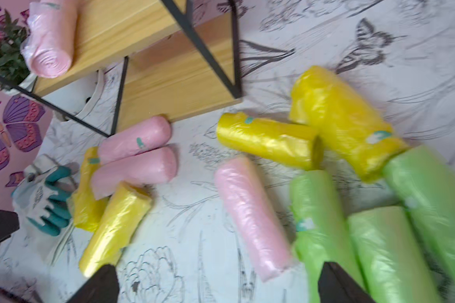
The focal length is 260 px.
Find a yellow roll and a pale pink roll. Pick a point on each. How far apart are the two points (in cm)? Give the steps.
Yellow roll: pixel (282, 142), depth ≈ 31.7 cm
Pale pink roll: pixel (240, 188), depth ≈ 32.4 cm
Offset in the image plane ≈ 7.2 cm
Depth offset = 32.4 - 31.7 = 0.7 cm
Distance = √(offset in the image plane² + depth offset²) = √(7.2² + 0.7²) = 7.2 cm
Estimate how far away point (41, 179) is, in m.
0.57
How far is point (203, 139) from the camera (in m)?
0.44
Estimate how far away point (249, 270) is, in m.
0.33
